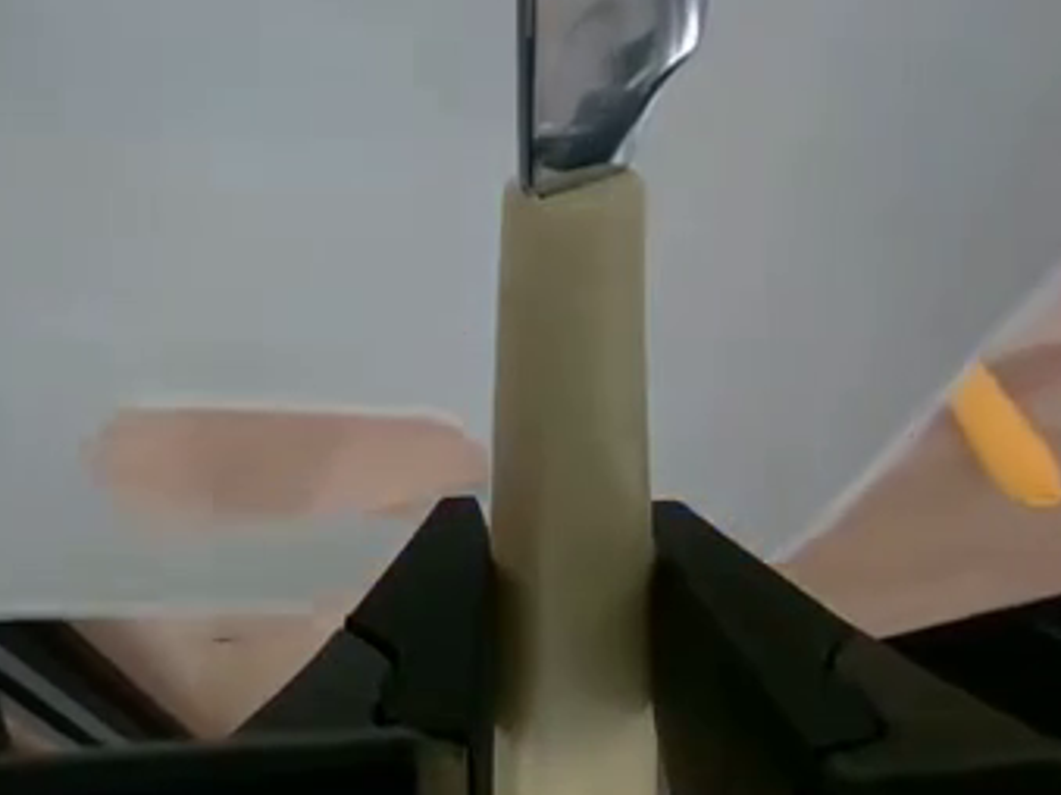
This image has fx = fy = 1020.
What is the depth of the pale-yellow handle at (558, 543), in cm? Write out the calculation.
Actual size ≈ 1.4 cm
Endpoints: (492, 544), (649, 542)
Apparent size = √((649 − 492)² + (544 − 542)²) = 157 px
Distance from the camera = focal length × actual size / apparent size = 1020 × 1.4 / 157 = 9.1 cm
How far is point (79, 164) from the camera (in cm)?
16.6
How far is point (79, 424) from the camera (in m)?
0.210
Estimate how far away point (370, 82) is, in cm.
16.4
